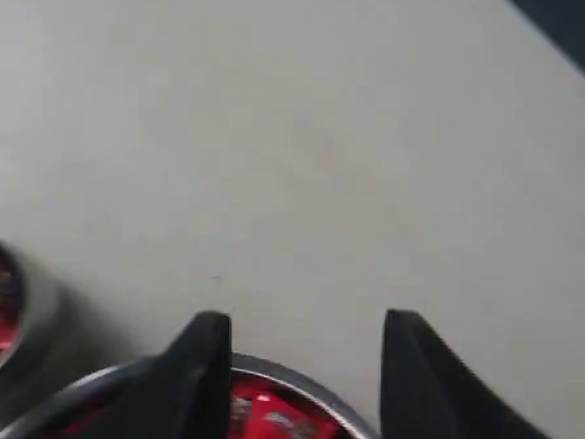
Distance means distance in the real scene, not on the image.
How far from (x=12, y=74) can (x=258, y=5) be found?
0.144 metres

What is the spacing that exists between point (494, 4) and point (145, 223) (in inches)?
10.34

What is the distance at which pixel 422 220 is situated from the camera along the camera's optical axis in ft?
1.234

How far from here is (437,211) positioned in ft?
1.242

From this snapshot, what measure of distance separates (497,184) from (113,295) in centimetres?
23.1

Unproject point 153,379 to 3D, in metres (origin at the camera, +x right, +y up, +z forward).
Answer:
(-0.019, -0.022, 0.092)

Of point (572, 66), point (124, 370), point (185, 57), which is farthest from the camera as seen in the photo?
point (572, 66)

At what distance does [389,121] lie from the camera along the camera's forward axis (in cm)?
38.5

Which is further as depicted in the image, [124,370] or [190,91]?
[190,91]

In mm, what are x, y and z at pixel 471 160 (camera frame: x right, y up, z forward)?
(109, 36, 389)

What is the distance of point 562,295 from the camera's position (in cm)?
38.1

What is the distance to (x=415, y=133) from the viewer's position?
15.20 inches

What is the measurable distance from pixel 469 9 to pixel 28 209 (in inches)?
11.48

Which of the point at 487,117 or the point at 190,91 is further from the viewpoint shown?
the point at 487,117

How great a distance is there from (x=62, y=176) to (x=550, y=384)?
0.293 m

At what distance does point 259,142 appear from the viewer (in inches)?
14.52

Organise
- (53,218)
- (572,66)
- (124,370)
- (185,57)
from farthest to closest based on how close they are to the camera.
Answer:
(572,66)
(185,57)
(53,218)
(124,370)

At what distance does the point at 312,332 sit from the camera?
35.3 cm

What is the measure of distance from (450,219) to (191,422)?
31.4 centimetres

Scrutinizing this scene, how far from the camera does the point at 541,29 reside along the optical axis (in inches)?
16.43

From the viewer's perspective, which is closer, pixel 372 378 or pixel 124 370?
pixel 124 370

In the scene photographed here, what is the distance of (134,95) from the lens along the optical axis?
0.362m

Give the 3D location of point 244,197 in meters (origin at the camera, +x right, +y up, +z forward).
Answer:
(-0.027, 0.013, 0.361)
